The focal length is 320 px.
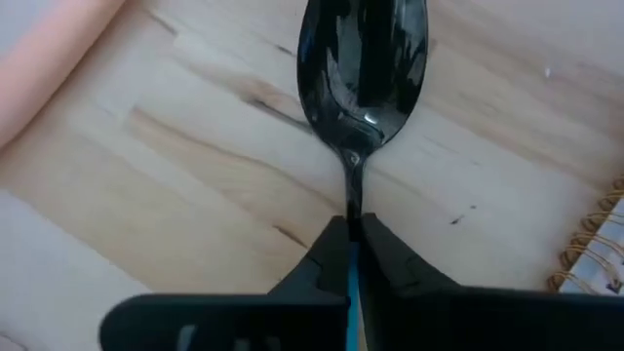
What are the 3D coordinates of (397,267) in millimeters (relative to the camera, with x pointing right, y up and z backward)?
(17, -20, -68)

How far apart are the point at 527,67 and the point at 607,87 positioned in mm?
27

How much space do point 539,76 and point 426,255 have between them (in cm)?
7.3

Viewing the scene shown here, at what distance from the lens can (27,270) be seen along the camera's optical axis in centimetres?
12.2

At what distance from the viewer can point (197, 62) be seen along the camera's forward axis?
0.381ft

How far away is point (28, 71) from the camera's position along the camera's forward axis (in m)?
0.116

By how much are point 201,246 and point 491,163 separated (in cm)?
10.9

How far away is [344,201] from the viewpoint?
0.368 feet

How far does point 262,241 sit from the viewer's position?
0.115 meters

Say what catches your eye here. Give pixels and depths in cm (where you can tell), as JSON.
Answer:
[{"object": "teal handle", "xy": [353, 297]}, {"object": "spoon", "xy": [363, 67], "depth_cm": 10.2}]

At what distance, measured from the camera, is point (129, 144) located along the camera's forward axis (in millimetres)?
119

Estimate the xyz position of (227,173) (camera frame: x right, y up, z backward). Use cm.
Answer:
(-3.3, 0.2, -11.6)

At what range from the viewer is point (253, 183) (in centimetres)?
11.5

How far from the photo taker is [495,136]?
0.108 metres

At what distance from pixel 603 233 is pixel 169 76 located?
0.515ft
